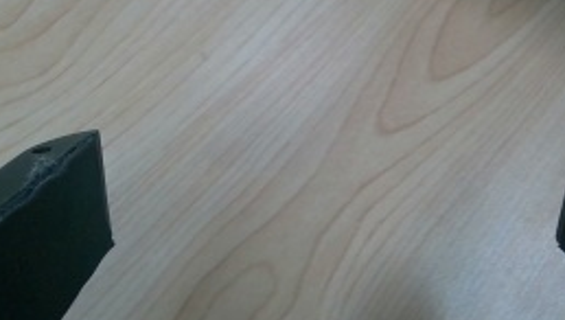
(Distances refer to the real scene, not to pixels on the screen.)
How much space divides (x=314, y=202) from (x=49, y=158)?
0.251 feet

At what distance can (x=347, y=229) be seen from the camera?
0.133 meters

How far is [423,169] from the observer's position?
0.141m

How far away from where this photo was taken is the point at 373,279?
0.418 ft

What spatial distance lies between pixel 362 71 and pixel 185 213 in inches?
2.87

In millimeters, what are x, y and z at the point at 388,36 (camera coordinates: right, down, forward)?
(37, -43, 162)

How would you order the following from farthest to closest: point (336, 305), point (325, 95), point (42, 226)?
1. point (325, 95)
2. point (336, 305)
3. point (42, 226)

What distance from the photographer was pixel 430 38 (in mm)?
163

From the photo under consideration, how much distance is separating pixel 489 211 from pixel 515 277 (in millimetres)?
19

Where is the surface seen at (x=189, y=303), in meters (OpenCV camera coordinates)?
(-0.024, 0.036, 0.124)

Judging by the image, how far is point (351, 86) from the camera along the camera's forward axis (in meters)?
0.153

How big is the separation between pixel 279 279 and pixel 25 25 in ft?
0.393

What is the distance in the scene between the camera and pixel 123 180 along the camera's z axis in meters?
0.137

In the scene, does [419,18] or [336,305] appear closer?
[336,305]

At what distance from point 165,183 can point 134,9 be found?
0.067m

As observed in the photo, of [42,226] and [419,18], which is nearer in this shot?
[42,226]

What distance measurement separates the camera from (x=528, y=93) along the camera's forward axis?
0.154 m

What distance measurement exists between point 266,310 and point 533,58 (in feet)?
0.402

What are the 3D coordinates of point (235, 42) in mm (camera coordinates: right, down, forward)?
(-16, -40, 159)

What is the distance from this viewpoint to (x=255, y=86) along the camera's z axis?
152mm

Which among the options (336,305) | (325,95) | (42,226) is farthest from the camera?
(325,95)

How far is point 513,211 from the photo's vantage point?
0.137 meters

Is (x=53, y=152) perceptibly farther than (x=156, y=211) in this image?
No
